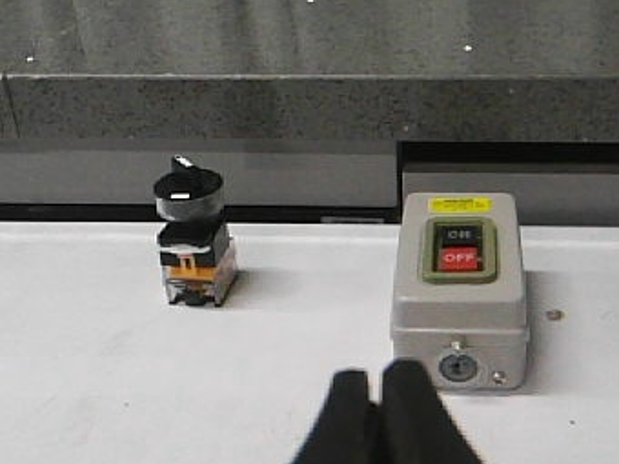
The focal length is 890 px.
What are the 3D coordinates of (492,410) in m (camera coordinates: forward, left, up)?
(0.384, -0.078, -0.076)

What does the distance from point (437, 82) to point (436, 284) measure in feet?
0.470

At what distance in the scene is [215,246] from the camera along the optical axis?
1.499 feet

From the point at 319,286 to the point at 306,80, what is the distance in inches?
4.47

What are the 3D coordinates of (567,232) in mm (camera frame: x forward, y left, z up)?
(510, -149, 0)

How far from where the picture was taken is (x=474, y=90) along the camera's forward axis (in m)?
0.479

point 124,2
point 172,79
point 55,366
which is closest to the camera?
point 55,366

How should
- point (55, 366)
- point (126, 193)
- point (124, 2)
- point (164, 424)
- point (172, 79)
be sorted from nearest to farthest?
point (164, 424) → point (55, 366) → point (172, 79) → point (126, 193) → point (124, 2)

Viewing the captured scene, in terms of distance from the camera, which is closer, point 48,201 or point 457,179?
point 457,179

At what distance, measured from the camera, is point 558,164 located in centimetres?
50.7

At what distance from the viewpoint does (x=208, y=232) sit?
45.3 centimetres

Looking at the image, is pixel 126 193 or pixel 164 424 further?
pixel 126 193

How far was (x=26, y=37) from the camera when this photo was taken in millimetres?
590

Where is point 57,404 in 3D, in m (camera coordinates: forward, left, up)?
(0.413, 0.111, -0.076)

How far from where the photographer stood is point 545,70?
480 millimetres

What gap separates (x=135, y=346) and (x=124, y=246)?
0.102 metres

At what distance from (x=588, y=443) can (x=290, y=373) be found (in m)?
0.136

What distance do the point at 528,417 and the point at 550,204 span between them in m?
0.176

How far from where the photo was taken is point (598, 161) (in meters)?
0.501

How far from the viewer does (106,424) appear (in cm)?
39.8

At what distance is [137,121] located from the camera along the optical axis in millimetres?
519

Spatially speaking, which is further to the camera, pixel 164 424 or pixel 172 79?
pixel 172 79
